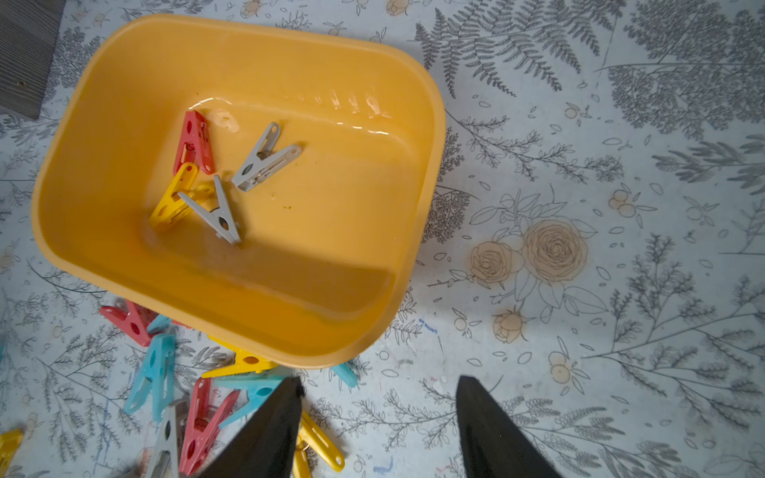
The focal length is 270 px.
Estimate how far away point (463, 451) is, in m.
0.09
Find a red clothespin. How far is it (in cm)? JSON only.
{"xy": [195, 136], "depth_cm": 22.1}
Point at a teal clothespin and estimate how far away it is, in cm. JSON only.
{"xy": [155, 372], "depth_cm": 19.7}
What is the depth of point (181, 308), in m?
0.14
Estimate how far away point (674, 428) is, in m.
0.15
